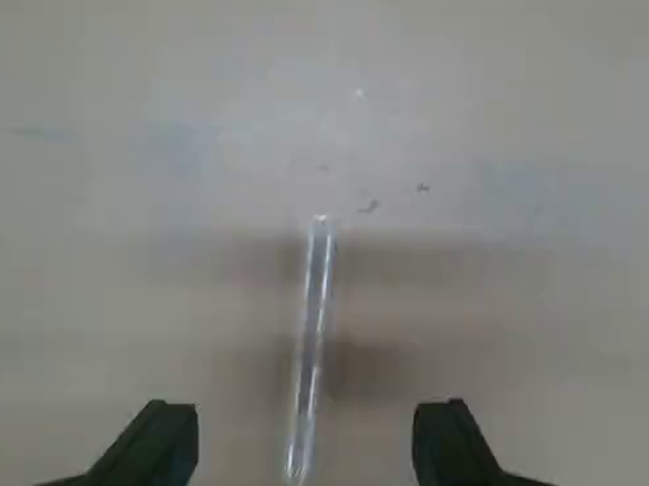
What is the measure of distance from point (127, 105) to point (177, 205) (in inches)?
2.64

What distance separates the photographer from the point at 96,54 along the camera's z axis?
310 millimetres

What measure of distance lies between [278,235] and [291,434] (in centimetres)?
13.1

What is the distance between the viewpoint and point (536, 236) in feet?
1.039

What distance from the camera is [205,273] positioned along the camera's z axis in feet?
1.055

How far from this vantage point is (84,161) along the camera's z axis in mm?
317

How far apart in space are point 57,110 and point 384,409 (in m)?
0.278

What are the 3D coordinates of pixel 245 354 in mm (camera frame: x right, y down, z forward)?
(-50, 72, 326)

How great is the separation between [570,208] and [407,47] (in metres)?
0.144

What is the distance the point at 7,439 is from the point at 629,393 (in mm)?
411

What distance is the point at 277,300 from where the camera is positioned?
1.058ft

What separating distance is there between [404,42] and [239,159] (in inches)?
4.84

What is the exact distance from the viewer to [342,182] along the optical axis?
315 mm

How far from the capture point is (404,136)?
312 mm

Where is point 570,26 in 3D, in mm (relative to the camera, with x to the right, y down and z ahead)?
(150, -132, 304)

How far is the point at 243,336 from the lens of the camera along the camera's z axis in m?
0.325

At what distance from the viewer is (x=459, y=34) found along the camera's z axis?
1.003 ft

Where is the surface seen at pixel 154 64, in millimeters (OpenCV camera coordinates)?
(-103, -108, 310)
